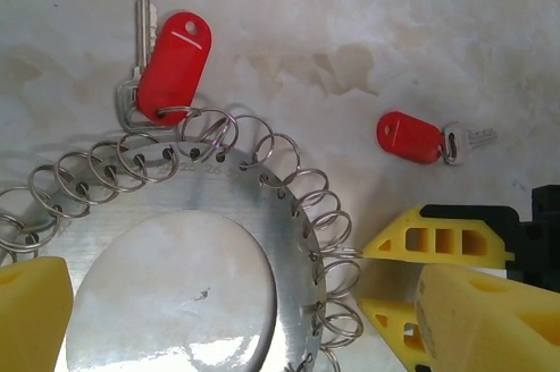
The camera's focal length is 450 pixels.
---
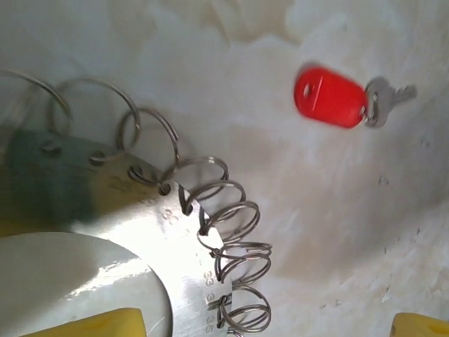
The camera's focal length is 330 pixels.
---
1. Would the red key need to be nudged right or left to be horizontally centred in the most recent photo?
left
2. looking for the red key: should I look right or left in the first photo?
left
